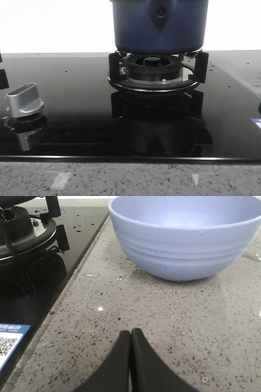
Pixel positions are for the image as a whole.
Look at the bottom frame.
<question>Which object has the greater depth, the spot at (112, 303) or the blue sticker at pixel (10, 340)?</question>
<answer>The spot at (112, 303)</answer>
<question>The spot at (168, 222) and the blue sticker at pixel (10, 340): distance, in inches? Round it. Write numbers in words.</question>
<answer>Nine inches</answer>
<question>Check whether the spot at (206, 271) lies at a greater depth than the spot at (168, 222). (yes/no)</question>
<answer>No</answer>
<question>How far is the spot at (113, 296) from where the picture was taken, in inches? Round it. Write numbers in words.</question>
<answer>Eight inches</answer>
